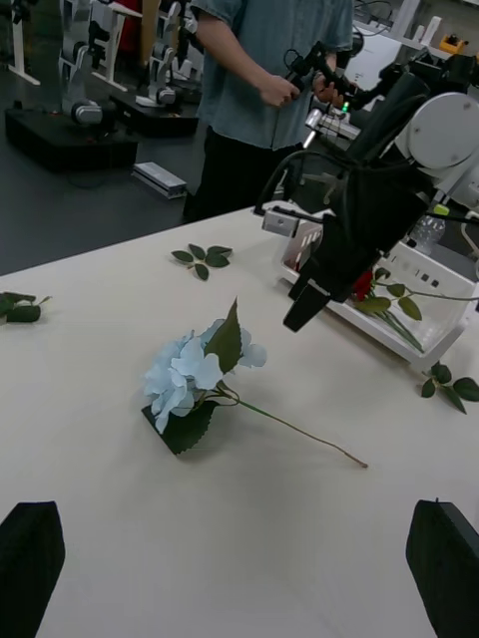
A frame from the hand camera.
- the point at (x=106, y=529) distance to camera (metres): 0.37
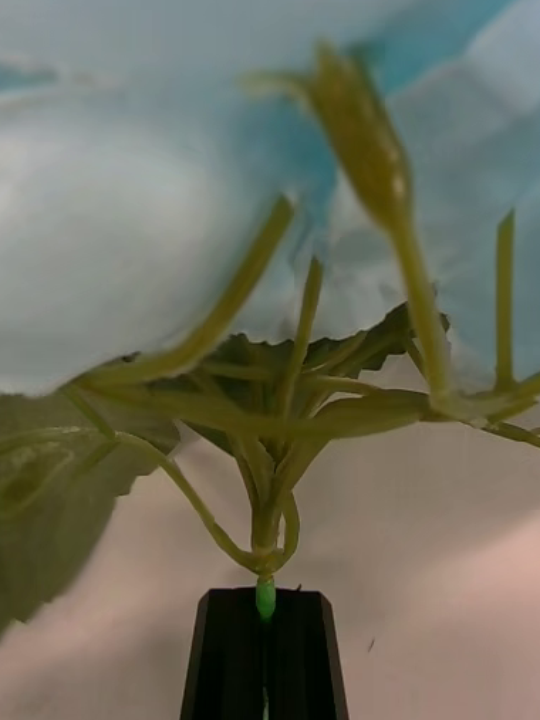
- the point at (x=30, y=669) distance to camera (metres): 0.11
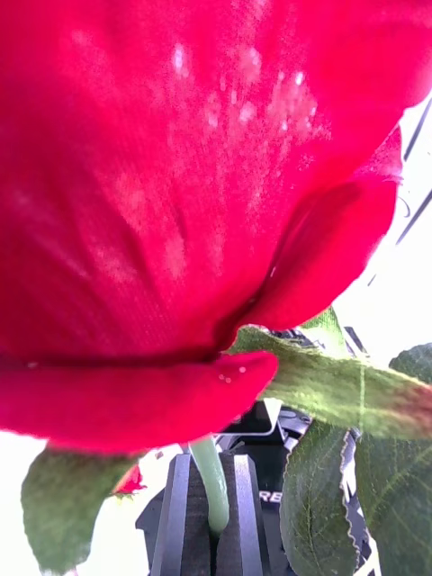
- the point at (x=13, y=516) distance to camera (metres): 0.44
